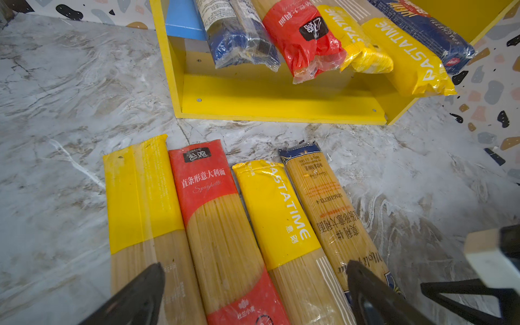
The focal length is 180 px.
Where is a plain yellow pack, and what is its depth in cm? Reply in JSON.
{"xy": [419, 78], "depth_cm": 23.7}
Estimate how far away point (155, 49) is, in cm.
43.4
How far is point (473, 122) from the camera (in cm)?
56.1
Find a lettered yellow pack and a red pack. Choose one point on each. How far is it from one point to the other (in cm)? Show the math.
Lettered yellow pack: at (286, 236), depth ≈ 24.0 cm
Red pack: at (307, 44), depth ≈ 21.4 cm
Difference across the image ≈ 22.0 cm
Depth difference = 24.0 - 21.4 = 2.6 cm
Distance = √(difference across the image² + depth difference²) = √(22.0² + 2.6²) = 22.2 cm
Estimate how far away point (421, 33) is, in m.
0.306
